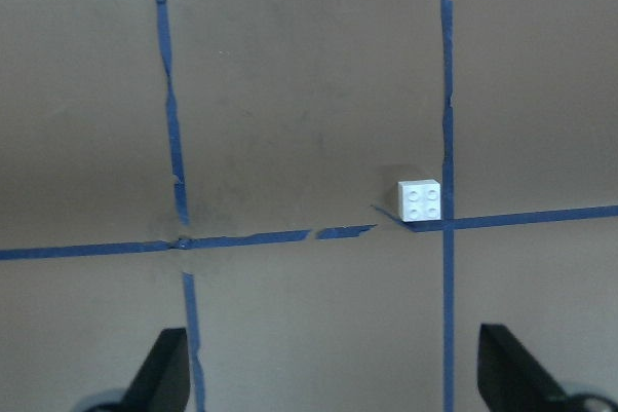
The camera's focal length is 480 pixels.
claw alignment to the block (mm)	right 93 / up 4
